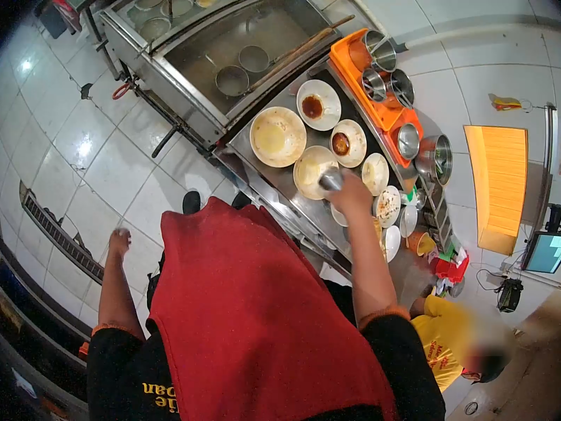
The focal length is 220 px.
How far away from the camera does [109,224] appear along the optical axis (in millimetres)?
1171

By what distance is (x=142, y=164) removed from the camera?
1142mm

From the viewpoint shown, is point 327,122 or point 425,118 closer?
point 327,122

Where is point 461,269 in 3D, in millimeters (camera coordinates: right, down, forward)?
(1388, 458, 1192)

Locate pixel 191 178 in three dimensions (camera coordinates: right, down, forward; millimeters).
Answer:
(-564, -199, 1282)

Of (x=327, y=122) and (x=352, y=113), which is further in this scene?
(x=352, y=113)

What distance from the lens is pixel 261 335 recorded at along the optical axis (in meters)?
0.197

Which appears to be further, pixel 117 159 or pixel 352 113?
pixel 117 159

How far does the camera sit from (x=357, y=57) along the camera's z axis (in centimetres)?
51.7

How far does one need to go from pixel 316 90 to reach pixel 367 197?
37.5 cm

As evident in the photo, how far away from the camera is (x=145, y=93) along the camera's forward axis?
73.5 cm

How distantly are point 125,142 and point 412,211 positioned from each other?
1.697 m

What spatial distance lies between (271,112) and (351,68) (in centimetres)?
30.1

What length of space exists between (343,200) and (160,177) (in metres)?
1.173

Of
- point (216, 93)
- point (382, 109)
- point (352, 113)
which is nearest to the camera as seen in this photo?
point (216, 93)

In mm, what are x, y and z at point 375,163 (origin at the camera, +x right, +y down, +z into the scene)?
(358, -178, 748)

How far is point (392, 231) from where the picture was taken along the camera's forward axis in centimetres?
86.1

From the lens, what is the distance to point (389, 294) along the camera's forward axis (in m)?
0.364

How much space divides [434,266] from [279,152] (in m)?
1.733

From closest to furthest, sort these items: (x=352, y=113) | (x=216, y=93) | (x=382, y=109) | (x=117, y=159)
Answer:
(x=216, y=93)
(x=382, y=109)
(x=352, y=113)
(x=117, y=159)

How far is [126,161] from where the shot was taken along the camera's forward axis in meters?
1.094

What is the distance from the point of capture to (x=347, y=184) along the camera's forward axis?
467 mm

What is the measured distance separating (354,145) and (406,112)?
283mm
